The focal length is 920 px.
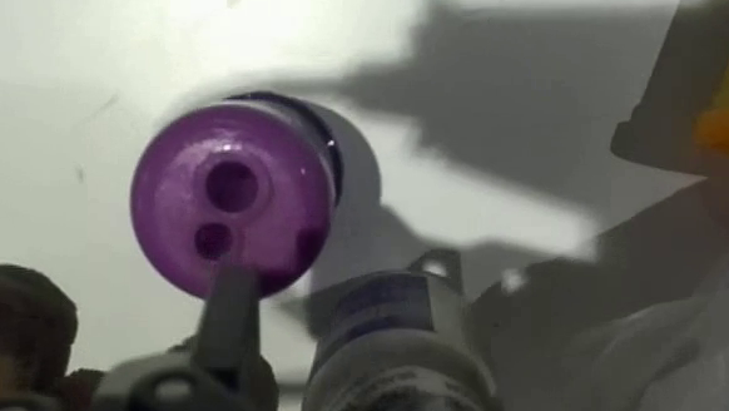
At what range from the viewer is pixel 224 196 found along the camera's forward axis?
201 mm

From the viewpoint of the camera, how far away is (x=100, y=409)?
0.394ft

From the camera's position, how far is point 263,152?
0.198 meters

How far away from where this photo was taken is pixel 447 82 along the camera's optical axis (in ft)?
0.827

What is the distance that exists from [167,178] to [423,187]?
8.3 cm

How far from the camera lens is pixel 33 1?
25.3cm

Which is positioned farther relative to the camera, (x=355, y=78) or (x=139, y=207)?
(x=355, y=78)

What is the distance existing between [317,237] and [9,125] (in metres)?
0.111

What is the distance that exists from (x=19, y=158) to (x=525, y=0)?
0.149 m

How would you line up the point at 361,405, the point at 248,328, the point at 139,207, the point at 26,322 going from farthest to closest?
the point at 26,322 > the point at 139,207 > the point at 361,405 > the point at 248,328

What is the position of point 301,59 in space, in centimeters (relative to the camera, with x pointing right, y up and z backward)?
(-1.8, 4.0, -25.2)

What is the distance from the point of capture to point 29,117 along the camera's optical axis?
10.18 inches

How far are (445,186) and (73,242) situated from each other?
0.108m

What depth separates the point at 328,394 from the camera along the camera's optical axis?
19.2 centimetres

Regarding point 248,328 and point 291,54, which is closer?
point 248,328

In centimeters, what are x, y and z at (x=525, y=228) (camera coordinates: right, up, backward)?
(4.5, -0.6, -25.8)

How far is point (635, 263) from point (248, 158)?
12.0 centimetres

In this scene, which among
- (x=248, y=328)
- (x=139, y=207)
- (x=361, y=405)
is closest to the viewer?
(x=248, y=328)

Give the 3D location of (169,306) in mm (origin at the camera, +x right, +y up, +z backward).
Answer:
(-57, -29, -267)

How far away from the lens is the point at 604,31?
24.8 centimetres

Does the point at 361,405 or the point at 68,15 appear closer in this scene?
the point at 361,405

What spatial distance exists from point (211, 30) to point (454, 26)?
0.220 feet

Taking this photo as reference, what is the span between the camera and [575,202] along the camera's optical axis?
257 millimetres
